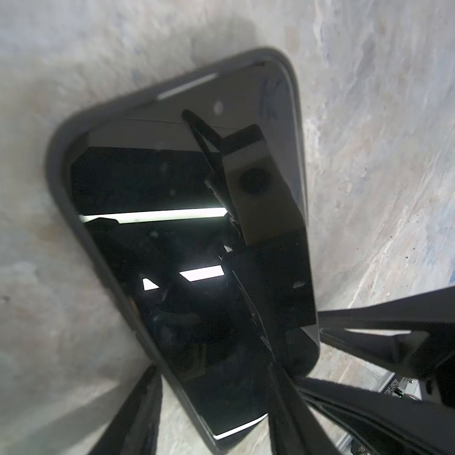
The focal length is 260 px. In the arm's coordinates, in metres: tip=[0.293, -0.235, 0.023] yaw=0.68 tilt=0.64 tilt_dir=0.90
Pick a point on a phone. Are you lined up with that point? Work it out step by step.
Phone: pixel (175, 168)
Spot straight below the gripper: (197, 362)
Offset right in the image ≈ -0.005 m
Offset up in the image ≈ 0.070 m
Image right, in the arm's axes = (cos(yaw), sin(yaw)) = (cos(0.68), sin(0.68)) = (0.778, 0.629)
Image up, in the arm's axes = (-sin(yaw), cos(yaw)) = (-0.629, 0.778)
Move = offset right × image right + offset up × image up = -0.005 × (0.778, 0.629) + 0.070 × (-0.629, 0.778) = (-0.048, 0.051) m
Target = tip + move = (0.293, -0.235) + (-0.048, 0.051) = (0.245, -0.184) m
Distance to move = √((-0.048)² + 0.051²) = 0.070 m
Lined up (within 0.02 m)? 0.070 ≥ 0.02, so no
